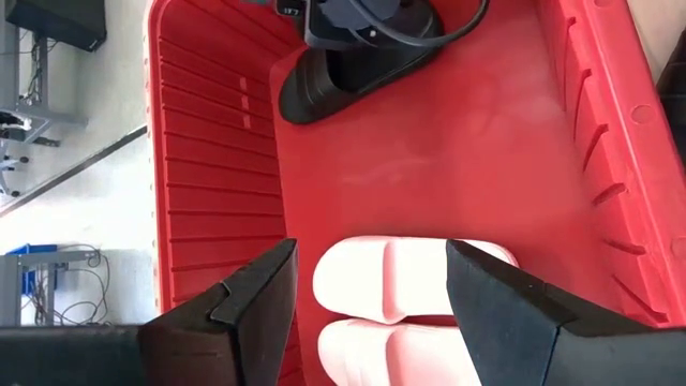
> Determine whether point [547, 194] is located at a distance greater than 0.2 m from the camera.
yes
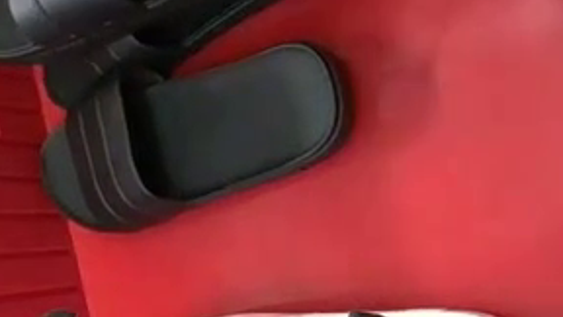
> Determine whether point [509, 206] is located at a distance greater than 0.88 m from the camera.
no
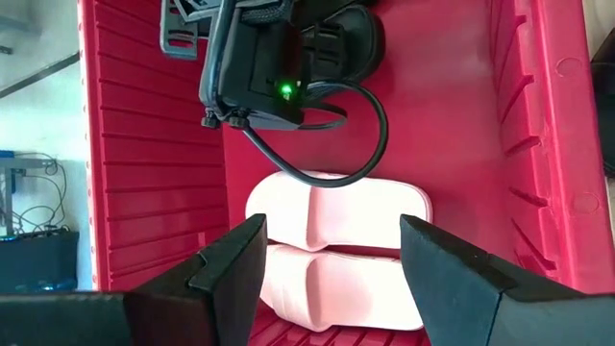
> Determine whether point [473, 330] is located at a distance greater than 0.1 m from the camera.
no
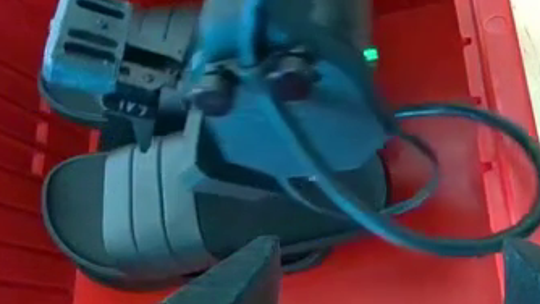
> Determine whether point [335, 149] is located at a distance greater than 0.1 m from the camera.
yes
